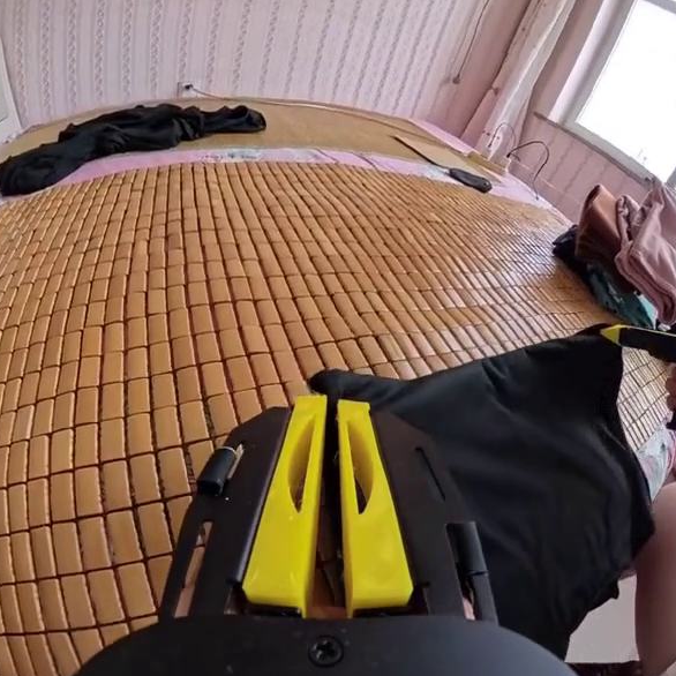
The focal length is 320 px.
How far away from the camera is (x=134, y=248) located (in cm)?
41.6

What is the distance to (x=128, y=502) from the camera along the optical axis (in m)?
0.203

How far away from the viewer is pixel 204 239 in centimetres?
45.4

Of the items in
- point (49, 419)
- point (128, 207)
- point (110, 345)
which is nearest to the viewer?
point (49, 419)

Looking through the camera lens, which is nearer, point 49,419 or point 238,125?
point 49,419

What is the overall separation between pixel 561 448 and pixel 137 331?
20.11 inches

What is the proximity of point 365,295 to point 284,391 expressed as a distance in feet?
0.646

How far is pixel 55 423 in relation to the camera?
8.93 inches

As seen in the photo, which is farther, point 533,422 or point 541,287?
point 541,287

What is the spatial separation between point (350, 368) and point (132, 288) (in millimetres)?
286

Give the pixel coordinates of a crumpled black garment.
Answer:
(114, 137)

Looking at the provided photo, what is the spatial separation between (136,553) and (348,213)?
61.2 centimetres

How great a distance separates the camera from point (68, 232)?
43.1 cm

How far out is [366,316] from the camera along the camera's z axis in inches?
16.31

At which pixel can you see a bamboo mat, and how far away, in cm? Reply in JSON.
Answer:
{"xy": [127, 293], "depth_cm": 35.4}

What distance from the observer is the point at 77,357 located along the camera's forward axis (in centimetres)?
28.1

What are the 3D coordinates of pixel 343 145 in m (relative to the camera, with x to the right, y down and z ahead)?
(0.016, -0.631, 0.980)

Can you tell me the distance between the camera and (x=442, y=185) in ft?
3.032

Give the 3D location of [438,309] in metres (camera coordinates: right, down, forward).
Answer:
(0.149, -0.045, 0.472)
